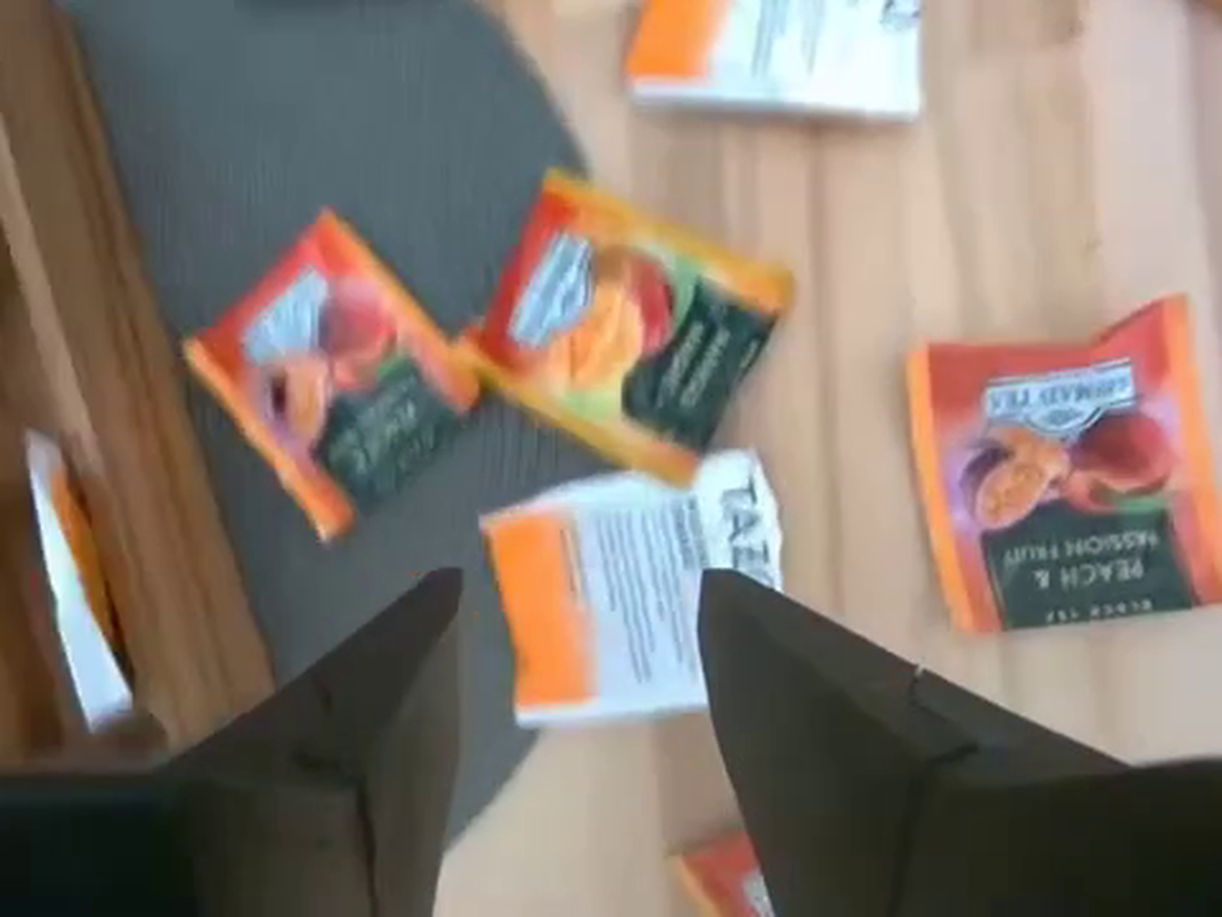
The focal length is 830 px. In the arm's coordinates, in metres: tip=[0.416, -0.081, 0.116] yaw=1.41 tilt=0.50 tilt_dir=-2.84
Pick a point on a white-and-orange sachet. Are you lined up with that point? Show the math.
White-and-orange sachet: pixel (614, 592)
Spot straight below the gripper: (653, 567)
Offset right in the image: about -0.010 m
Offset up in the image: about -0.007 m
Image right, in the arm's axes = (cos(yaw), sin(yaw)) = (cos(1.41), sin(1.41)) = (0.160, 0.987)
Image up, in the arm's axes = (-sin(yaw), cos(yaw)) = (-0.987, 0.160)
Move = offset right * image right + offset up * image up = -0.010 * (0.160, 0.987) + (-0.007) * (-0.987, 0.160) = (0.005, -0.011) m
New position = tip + move = (0.416, -0.081) + (0.005, -0.011) = (0.421, -0.092) m
Length of the move = sqrt(0.005^2 + (-0.011)^2) = 0.012 m
Lined up (within 0.02 m)? 0.012 < 0.02, so yes
